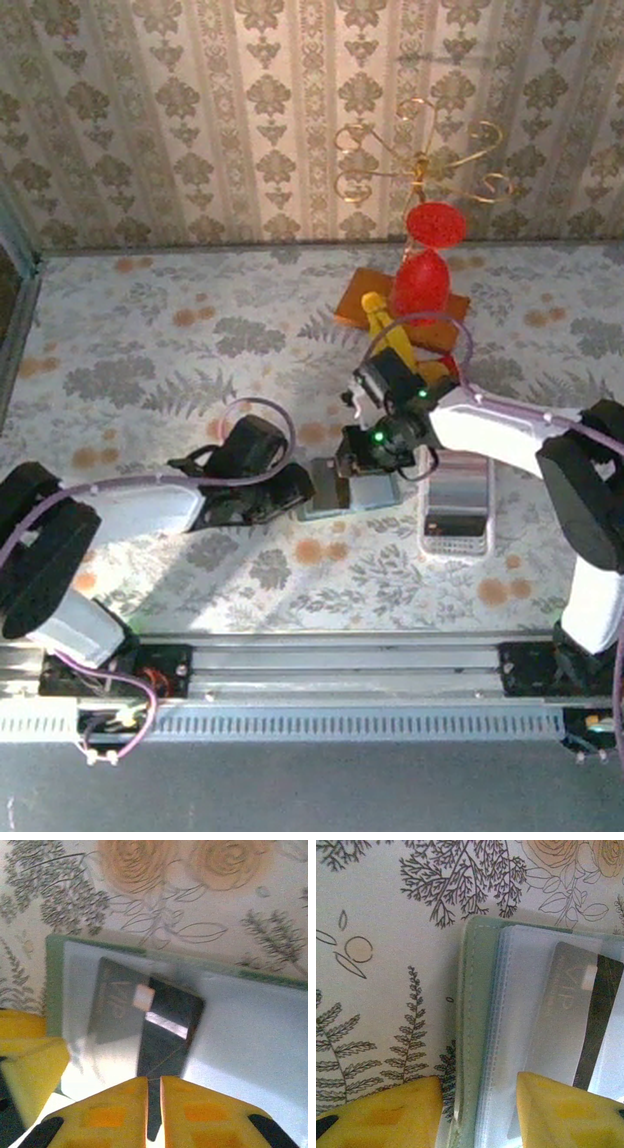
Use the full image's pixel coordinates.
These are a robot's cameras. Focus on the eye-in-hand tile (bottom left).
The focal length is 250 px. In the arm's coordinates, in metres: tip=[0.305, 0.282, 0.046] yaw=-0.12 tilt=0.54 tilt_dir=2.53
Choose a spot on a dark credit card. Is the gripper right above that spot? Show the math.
Dark credit card: at (169, 1026)
Where the gripper would land: (175, 1066)
Offset right in the image ~ -0.003 m
Offset up in the image ~ 0.018 m
Image right, in the arm's axes = (cos(yaw), sin(yaw)) = (cos(-0.12), sin(-0.12)) = (0.993, -0.120)
Image up, in the arm's axes = (-sin(yaw), cos(yaw)) = (0.120, 0.993)
Move = offset right * image right + offset up * image up = -0.003 * (0.993, -0.120) + 0.018 * (0.120, 0.993) = (-0.001, 0.018) m
New position = tip + move = (0.305, 0.282) + (-0.001, 0.018) = (0.304, 0.300) m
Length of the move = sqrt((-0.001)**2 + 0.018**2) = 0.018 m
Lined up (within 0.02 m)? 0.018 < 0.02, so yes
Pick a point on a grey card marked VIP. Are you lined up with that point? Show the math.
Grey card marked VIP: at (114, 1007)
Where the gripper would land: (175, 1066)
Offset right in the image ~ -0.032 m
Offset up in the image ~ 0.023 m
Image right, in the arm's axes = (cos(yaw), sin(yaw)) = (cos(-0.12), sin(-0.12)) = (0.993, -0.120)
Image up, in the arm's axes = (-sin(yaw), cos(yaw)) = (0.120, 0.993)
Move = offset right * image right + offset up * image up = -0.032 * (0.993, -0.120) + 0.023 * (0.120, 0.993) = (-0.029, 0.027) m
New position = tip + move = (0.305, 0.282) + (-0.029, 0.027) = (0.276, 0.309) m
Length of the move = sqrt((-0.029)**2 + 0.027**2) = 0.040 m
Lined up (within 0.02 m)? 0.040 >= 0.02, so no
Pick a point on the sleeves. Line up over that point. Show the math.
Sleeves: at (265, 1032)
Where the gripper would land: (175, 1066)
Offset right in the image ~ 0.035 m
Offset up in the image ~ 0.019 m
Image right, in the arm's axes = (cos(yaw), sin(yaw)) = (cos(-0.12), sin(-0.12)) = (0.993, -0.120)
Image up, in the arm's axes = (-sin(yaw), cos(yaw)) = (0.120, 0.993)
Move = offset right * image right + offset up * image up = 0.035 * (0.993, -0.120) + 0.019 * (0.120, 0.993) = (0.037, 0.015) m
New position = tip + move = (0.305, 0.282) + (0.037, 0.015) = (0.342, 0.297) m
Length of the move = sqrt(0.037**2 + 0.015**2) = 0.040 m
Lined up before moving (within 0.02 m)? 0.040 >= 0.02, so no
